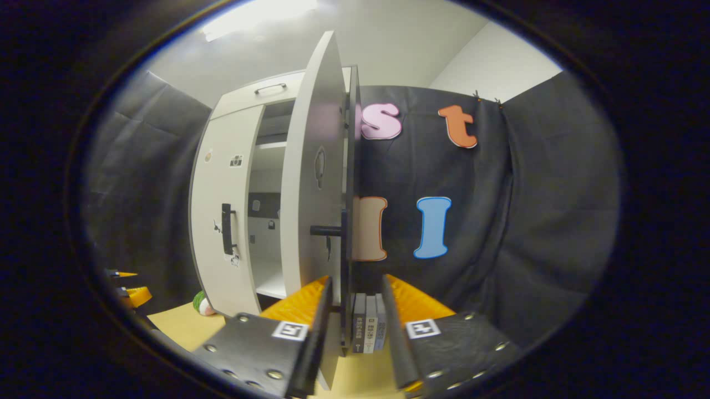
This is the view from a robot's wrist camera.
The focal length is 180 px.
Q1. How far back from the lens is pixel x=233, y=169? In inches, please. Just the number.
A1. 11.1

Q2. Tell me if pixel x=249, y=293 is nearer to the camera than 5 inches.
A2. no

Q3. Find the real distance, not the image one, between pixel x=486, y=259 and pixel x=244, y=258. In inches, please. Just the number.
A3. 40.5

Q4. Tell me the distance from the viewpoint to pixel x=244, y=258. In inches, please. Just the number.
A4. 11.4

